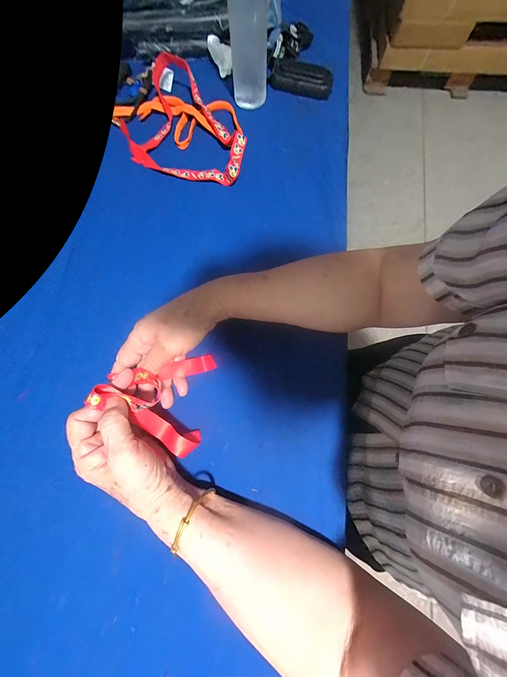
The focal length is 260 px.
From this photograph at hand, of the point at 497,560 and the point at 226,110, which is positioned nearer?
the point at 497,560

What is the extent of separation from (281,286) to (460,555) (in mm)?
256

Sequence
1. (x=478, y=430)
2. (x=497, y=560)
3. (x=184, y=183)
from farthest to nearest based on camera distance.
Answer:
(x=184, y=183), (x=478, y=430), (x=497, y=560)

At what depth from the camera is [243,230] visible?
0.458 metres

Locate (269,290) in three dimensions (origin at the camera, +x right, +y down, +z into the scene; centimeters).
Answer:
(1.8, -5.5, 29.4)

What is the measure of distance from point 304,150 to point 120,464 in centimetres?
52.6

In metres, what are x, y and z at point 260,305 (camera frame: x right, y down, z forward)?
(0.008, -0.039, 0.302)

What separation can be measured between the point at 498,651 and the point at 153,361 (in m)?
0.318

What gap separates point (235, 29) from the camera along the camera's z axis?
382mm

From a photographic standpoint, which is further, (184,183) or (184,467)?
(184,183)

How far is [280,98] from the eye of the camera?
0.476 meters

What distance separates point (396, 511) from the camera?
0.305 meters

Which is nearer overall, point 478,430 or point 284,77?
point 478,430

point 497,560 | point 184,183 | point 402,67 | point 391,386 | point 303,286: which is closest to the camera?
point 497,560

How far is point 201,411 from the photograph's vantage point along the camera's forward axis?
0.329 m

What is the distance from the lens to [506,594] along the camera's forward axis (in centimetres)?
14.1

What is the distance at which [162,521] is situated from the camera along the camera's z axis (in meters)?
0.244

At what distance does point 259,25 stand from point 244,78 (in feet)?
0.210

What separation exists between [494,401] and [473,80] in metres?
2.461

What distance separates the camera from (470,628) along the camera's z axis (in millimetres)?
146

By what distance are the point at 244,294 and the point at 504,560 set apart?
0.899ft

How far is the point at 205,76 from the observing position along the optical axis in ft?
1.602

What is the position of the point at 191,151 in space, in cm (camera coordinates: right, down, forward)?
(-10.7, -32.1, 44.4)
